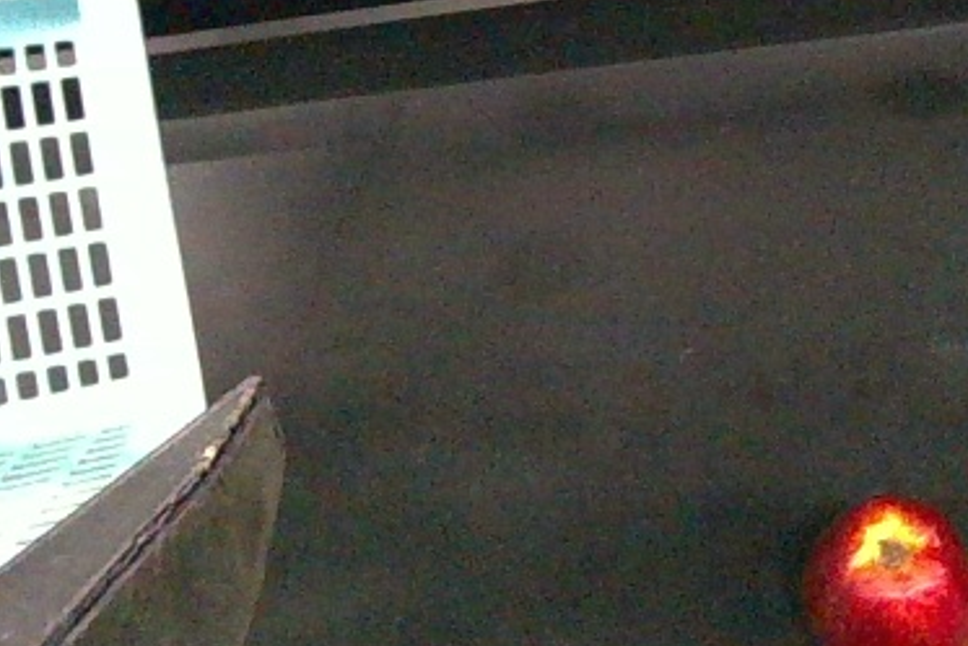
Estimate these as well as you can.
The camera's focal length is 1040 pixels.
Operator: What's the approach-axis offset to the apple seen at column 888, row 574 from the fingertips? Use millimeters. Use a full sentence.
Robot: The fingertips would come level with the apple seen at column 888, row 574 after a forward move of 214 millimeters.
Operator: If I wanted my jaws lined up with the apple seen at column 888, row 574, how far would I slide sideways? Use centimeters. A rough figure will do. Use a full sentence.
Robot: Lining my fingers up with the apple seen at column 888, row 574 takes a sideways move of 11 centimeters to the right.
